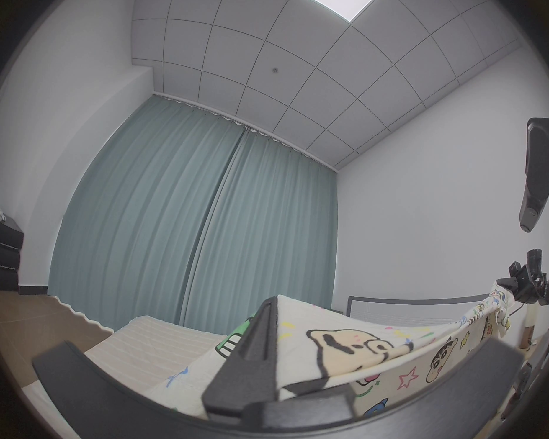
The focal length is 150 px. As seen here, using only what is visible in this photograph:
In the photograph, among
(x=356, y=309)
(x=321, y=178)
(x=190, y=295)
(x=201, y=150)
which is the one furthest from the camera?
(x=321, y=178)

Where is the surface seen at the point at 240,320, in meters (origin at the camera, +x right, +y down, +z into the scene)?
(-0.341, 0.990, 1.316)

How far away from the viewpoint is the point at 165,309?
3.522 ft

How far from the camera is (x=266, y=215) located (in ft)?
5.838

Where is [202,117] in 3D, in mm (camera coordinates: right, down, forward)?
(-1003, -1417, 1782)

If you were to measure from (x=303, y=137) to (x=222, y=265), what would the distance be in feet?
6.721

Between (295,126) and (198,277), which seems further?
(295,126)

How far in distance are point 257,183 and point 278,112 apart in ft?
3.403

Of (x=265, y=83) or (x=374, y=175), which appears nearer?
(x=265, y=83)

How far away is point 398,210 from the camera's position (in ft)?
4.430

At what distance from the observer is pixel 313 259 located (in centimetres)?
187.6

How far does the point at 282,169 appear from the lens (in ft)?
6.860

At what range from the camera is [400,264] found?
1.162 m

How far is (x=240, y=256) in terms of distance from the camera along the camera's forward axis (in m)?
1.516

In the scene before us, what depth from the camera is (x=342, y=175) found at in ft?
8.073

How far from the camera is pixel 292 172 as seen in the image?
2.150m

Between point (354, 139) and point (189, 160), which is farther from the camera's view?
point (354, 139)

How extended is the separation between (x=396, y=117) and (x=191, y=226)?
9.009 feet

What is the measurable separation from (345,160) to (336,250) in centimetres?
150.4

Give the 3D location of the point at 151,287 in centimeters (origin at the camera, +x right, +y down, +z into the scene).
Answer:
(-111.1, 61.0, 108.3)

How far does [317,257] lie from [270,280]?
70.4 cm

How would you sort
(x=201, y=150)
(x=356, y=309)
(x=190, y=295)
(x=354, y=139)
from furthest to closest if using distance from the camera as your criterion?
(x=354, y=139)
(x=201, y=150)
(x=356, y=309)
(x=190, y=295)

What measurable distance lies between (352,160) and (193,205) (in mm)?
2435
